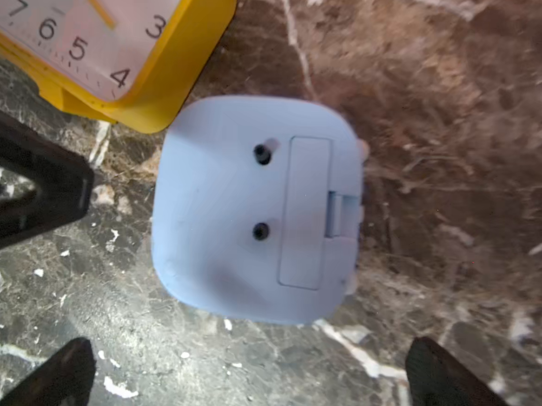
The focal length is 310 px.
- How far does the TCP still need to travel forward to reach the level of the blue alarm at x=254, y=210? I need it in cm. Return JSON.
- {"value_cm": 4.5}
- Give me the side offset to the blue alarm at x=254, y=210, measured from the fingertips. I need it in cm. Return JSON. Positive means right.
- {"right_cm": 0.2}
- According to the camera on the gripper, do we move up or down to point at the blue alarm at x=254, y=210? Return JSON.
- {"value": "up"}
